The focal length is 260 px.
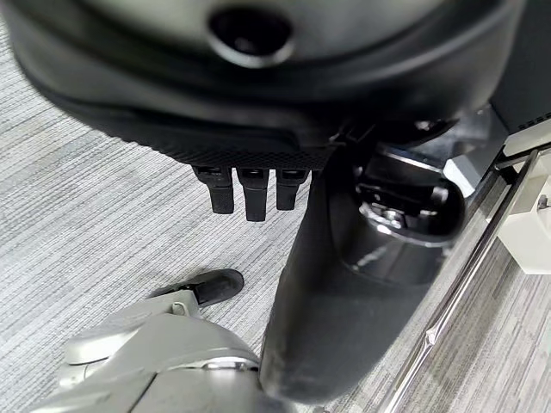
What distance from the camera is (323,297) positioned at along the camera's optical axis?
0.218 ft

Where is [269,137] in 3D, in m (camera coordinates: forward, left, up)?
(0.062, 0.004, 0.019)

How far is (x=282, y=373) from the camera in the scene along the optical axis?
86mm

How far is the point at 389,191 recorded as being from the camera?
0.205 ft

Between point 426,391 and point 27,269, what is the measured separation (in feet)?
3.207

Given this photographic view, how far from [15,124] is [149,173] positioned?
267 mm

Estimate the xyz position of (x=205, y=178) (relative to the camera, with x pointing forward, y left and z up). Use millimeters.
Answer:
(127, 40, 18)

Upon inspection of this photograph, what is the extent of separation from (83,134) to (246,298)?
0.505m

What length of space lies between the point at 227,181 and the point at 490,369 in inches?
41.36

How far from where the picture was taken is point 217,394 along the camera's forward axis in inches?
4.75

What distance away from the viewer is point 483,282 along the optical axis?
2.742 ft

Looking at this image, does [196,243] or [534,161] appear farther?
[534,161]

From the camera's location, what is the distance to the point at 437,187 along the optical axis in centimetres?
6.2

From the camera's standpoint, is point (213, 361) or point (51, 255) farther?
point (51, 255)

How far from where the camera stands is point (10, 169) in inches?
20.11

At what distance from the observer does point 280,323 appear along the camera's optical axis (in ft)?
0.274

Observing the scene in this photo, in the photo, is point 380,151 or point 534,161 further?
point 534,161

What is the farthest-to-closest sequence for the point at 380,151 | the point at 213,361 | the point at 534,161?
1. the point at 534,161
2. the point at 213,361
3. the point at 380,151

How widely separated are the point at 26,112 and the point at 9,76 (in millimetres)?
91

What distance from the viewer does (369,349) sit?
0.071 metres

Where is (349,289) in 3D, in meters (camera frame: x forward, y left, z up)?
(0.063, -0.015, -0.018)

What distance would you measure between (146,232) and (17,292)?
0.800ft

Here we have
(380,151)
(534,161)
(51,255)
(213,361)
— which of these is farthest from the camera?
(534,161)
